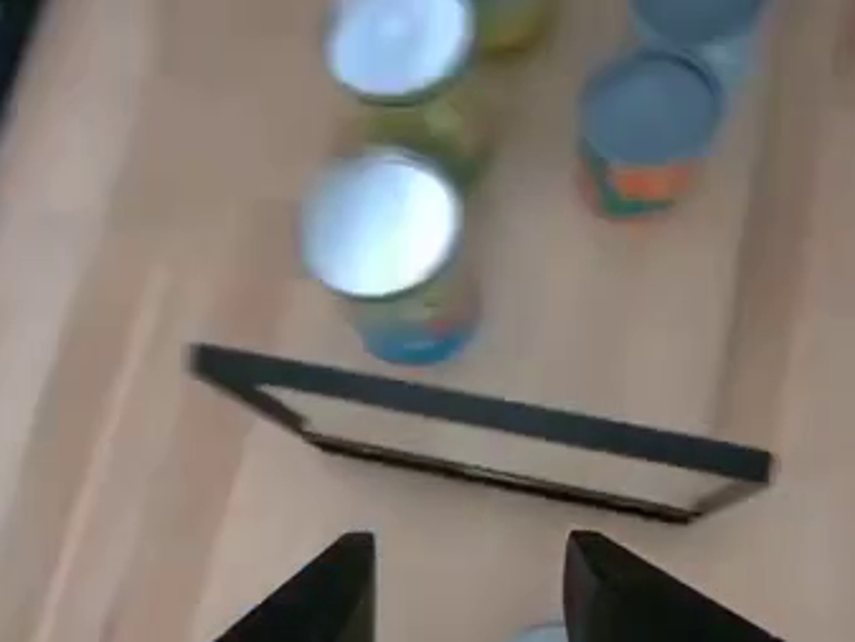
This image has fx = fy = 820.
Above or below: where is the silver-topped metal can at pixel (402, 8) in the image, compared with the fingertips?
above
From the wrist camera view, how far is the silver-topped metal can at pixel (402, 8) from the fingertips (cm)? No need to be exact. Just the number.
31
